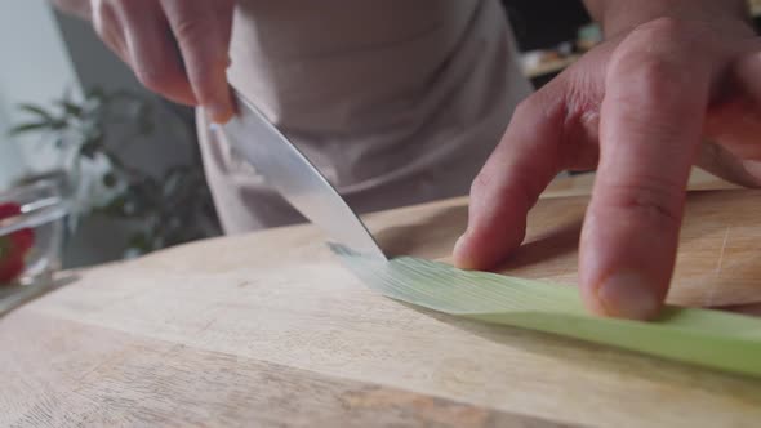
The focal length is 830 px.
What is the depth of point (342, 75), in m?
0.619
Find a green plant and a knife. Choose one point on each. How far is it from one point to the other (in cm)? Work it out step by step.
Green plant: pixel (116, 177), depth: about 147.3 cm
Knife: pixel (296, 178), depth: about 45.8 cm
Gap in the image plane: about 42.6 cm
Depth gap = 147.3 - 45.8 = 101.5 cm
Total distance = sqrt(gap in the image plane^2 + depth gap^2) = sqrt(42.6^2 + 101.5^2) = 110.1 cm
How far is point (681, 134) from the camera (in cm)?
26.8
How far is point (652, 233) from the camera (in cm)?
25.2
